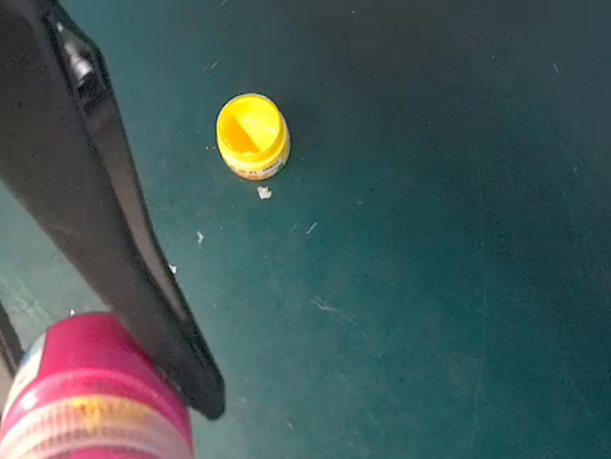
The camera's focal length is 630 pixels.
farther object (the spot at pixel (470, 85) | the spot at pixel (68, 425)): the spot at pixel (470, 85)
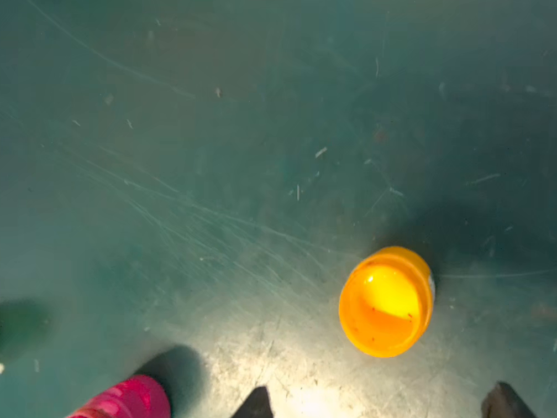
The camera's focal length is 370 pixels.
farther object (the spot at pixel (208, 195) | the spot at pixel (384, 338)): the spot at pixel (208, 195)
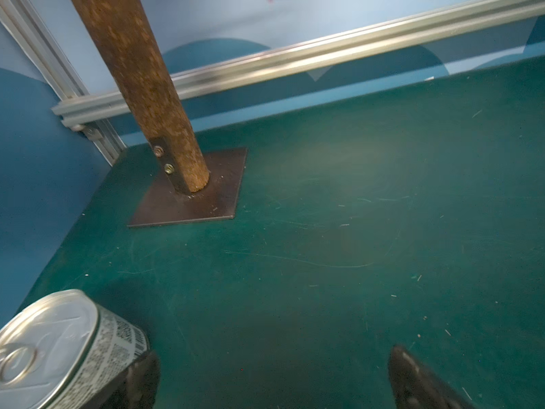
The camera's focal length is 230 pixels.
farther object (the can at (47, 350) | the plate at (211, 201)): the plate
